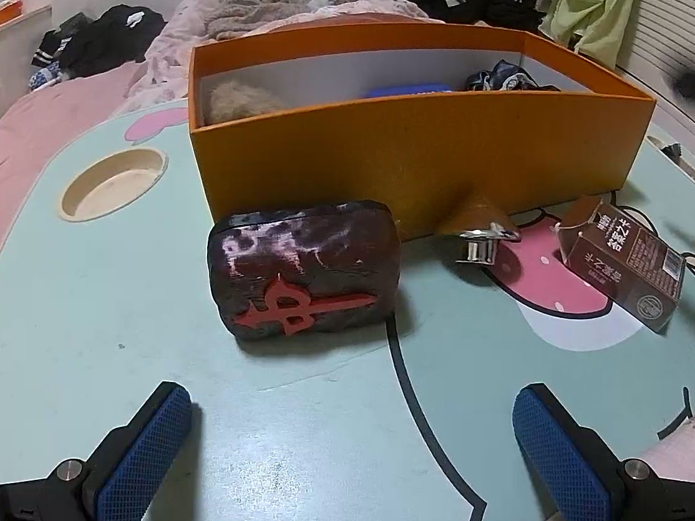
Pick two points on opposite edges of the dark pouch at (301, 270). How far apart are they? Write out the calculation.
Real span ≈ 5.6 cm
Edges: (210, 282), (400, 259)
Apparent span = sqrt((400 - 210)^2 + (282 - 259)^2) = 191 px
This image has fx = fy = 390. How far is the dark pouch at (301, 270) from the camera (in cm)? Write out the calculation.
Depth = focal length * real span / apparent span = 390 * 5.6 / 191 = 11.4 cm
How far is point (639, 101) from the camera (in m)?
0.14
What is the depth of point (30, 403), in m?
0.10
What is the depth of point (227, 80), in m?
0.19
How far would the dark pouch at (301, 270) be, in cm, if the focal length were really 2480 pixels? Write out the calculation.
Depth = focal length * real span / apparent span = 2480 * 5.6 / 191 = 72.7 cm
